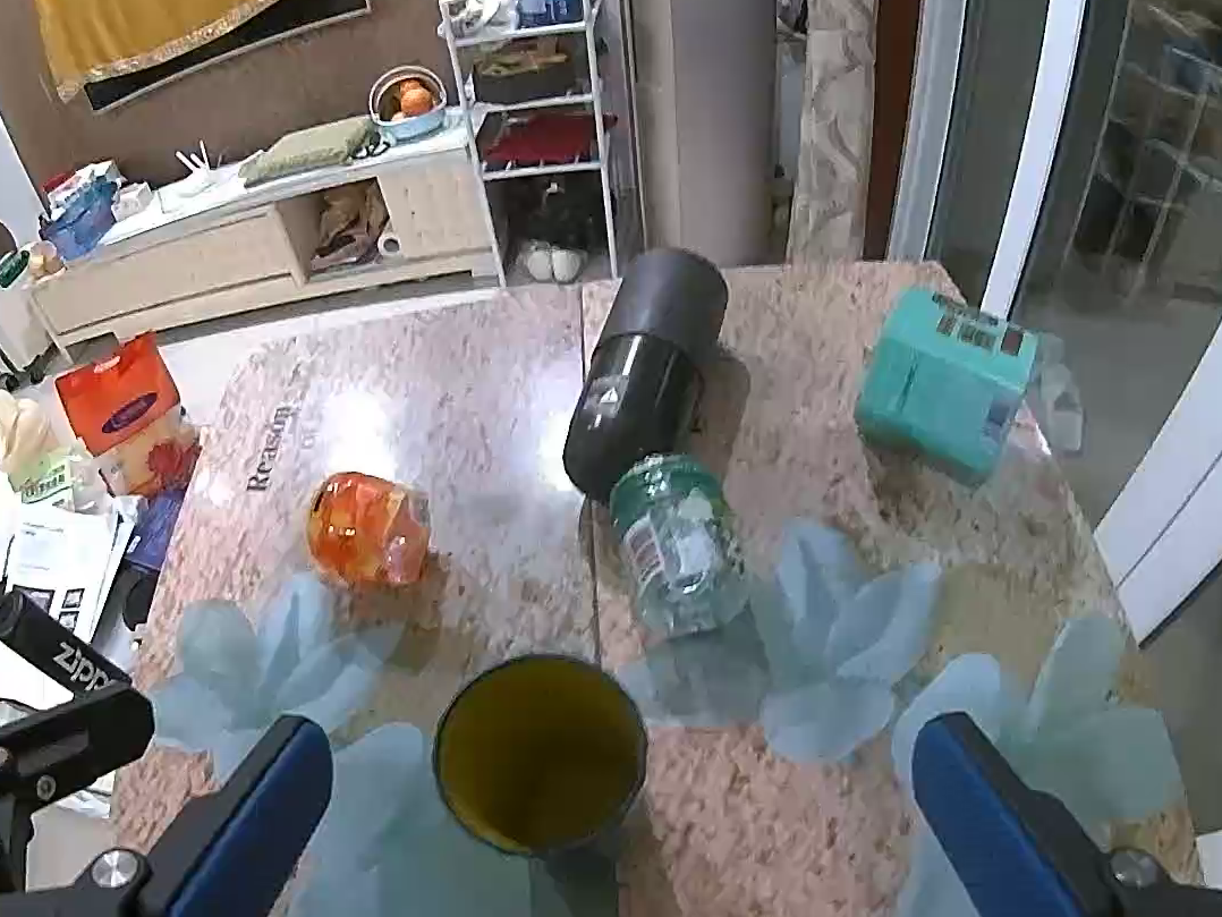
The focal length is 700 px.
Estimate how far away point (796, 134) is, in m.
1.569
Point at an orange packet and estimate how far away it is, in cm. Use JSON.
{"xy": [370, 528], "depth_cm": 36.1}
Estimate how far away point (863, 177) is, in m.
1.380
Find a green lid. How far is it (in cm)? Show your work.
Pixel: (669, 478)
Edge pixels: (609, 500), (707, 472)
Apparent size = √((707 - 609)² + (500 - 472)²) = 102 px
True size ≈ 5.4 cm
Distance from the camera = focal length × true size / apparent size = 700 × 5.4 / 102 = 37.1 cm
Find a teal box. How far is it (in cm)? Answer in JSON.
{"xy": [941, 381], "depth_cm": 35.8}
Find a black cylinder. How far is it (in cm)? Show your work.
Pixel: (643, 372)
Edge pixels: (591, 358), (699, 396)
Apparent size = √((699 - 591)² + (396 - 358)²) = 114 px
True size ≈ 6.9 cm
Distance from the camera = focal length × true size / apparent size = 700 × 6.9 / 114 = 42.4 cm
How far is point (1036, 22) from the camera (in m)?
0.990
